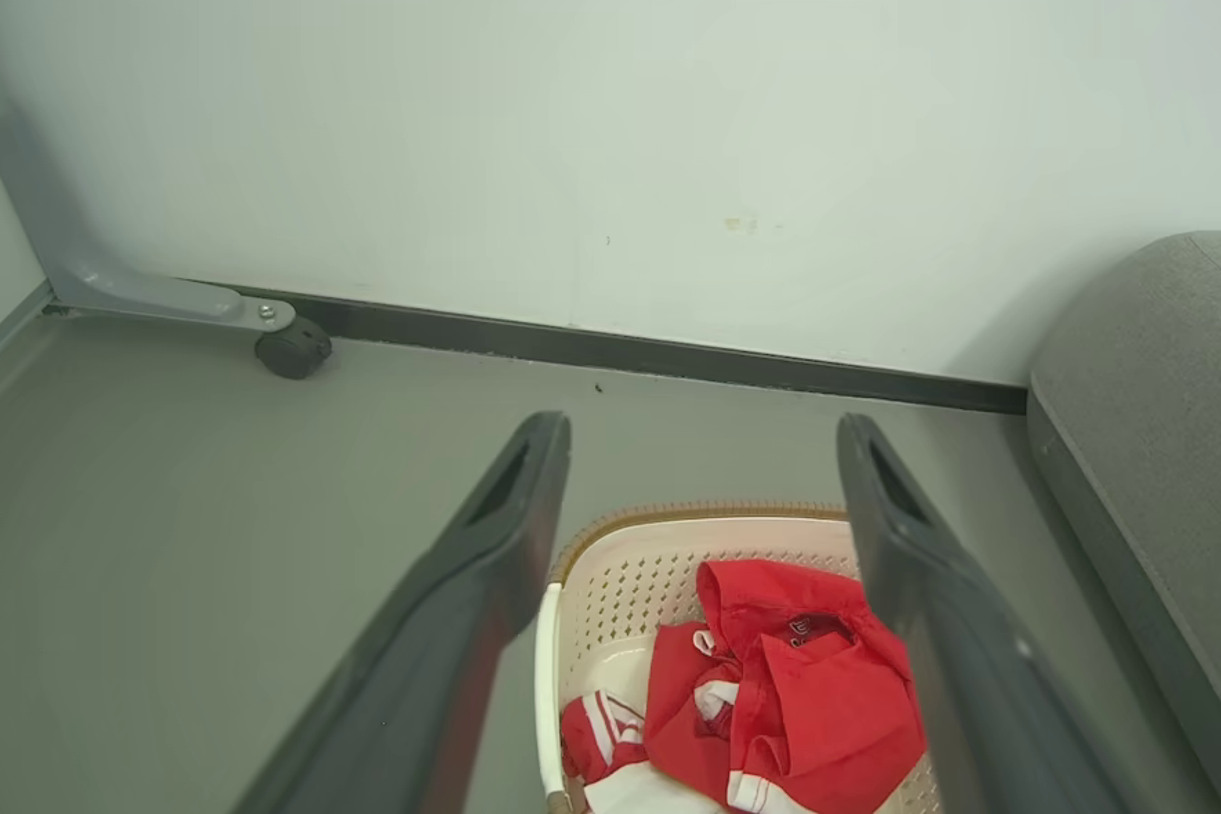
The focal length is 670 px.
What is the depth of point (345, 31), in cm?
50.1
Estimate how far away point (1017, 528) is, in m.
0.72
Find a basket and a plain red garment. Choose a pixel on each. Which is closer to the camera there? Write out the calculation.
Basket: pixel (623, 568), depth ≈ 47.3 cm
Plain red garment: pixel (814, 751), depth ≈ 38.4 cm
Comparison: 38.4 < 47.3
Closer: plain red garment
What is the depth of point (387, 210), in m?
0.61
